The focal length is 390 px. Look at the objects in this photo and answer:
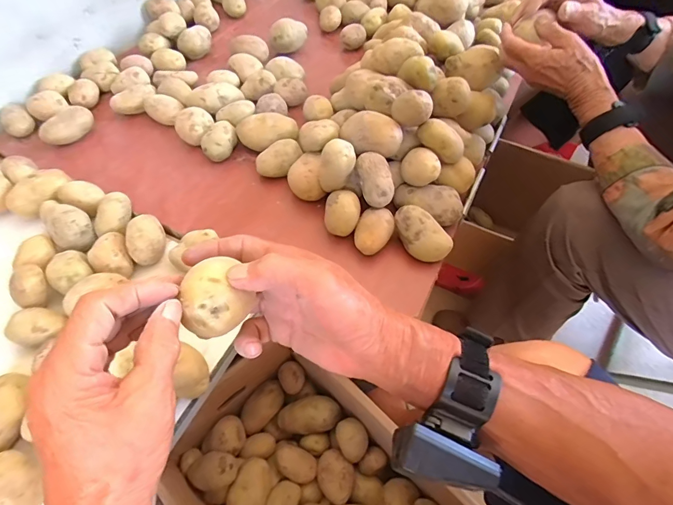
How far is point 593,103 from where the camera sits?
483 millimetres

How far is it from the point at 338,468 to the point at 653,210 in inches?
22.04

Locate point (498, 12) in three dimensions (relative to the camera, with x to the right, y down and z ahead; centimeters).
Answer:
(30.0, -44.6, 72.9)

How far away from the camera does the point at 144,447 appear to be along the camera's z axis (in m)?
0.210

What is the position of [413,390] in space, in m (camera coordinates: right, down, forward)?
(0.055, 0.098, 0.279)

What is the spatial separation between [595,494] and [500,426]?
72 mm

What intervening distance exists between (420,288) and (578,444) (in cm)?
25.0

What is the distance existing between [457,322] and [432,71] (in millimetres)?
523

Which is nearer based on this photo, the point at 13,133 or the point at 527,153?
the point at 13,133

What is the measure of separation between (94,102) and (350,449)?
74.7 centimetres

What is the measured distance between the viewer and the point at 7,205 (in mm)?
558

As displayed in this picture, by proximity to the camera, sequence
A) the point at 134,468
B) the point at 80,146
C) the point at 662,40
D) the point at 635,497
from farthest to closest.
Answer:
the point at 80,146 → the point at 662,40 → the point at 635,497 → the point at 134,468

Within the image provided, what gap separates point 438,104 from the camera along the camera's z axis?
559mm

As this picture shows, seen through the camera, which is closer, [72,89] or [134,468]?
[134,468]

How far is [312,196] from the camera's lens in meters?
0.559

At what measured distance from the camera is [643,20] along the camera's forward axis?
0.544m

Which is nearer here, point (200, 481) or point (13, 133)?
point (200, 481)

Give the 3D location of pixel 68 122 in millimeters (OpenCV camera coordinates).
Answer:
(-437, -211, 639)

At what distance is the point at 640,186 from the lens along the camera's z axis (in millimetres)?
442

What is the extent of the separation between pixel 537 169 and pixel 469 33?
1.136 feet

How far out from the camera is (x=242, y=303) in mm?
278

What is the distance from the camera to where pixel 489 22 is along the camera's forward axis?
2.281 ft

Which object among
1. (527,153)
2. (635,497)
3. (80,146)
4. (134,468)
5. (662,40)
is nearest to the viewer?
(134,468)
